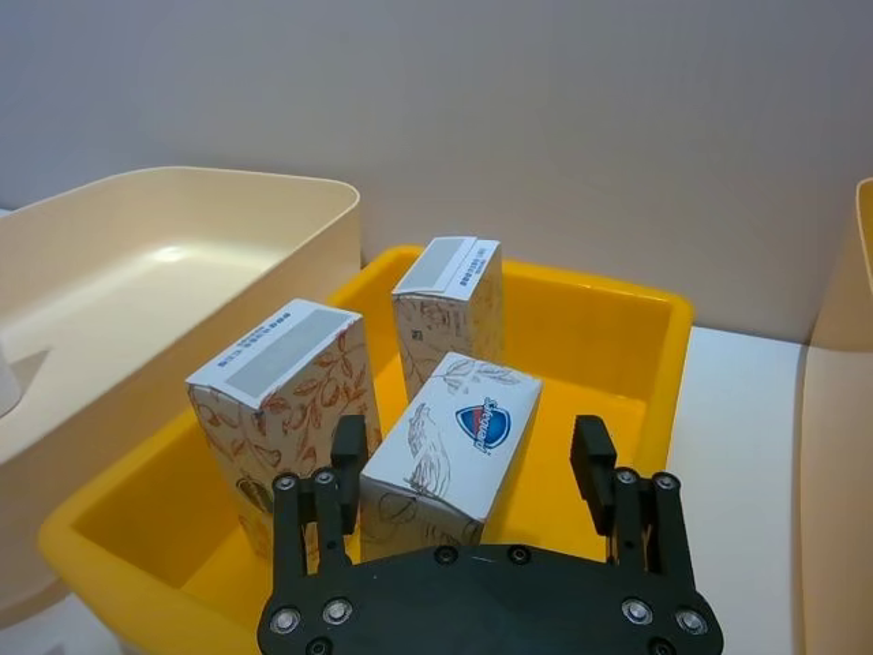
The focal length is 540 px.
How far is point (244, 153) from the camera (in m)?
0.468
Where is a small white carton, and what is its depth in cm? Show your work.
Pixel: (431, 481)
Opposite edges: (385, 439), (499, 491)
Size in the image = √((499 - 385)² + (491 - 439)²) = 125 px
Real size ≈ 3.5 cm
Depth = focal length · real size / size in the image = 540 · 3.5 / 125 = 15.1 cm
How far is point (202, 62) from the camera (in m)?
0.433
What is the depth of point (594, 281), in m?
0.296
